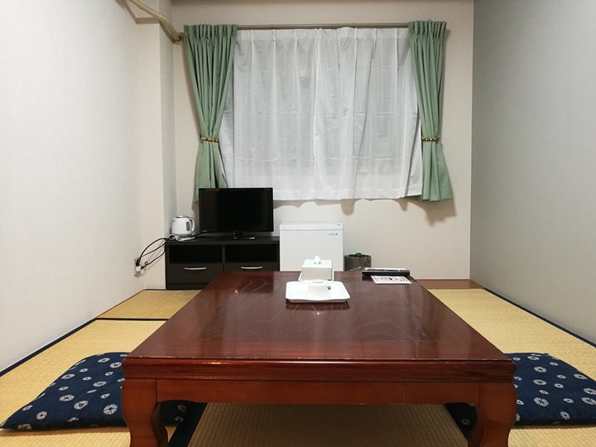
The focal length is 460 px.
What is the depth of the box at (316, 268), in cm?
200.3
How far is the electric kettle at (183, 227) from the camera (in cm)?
375.8
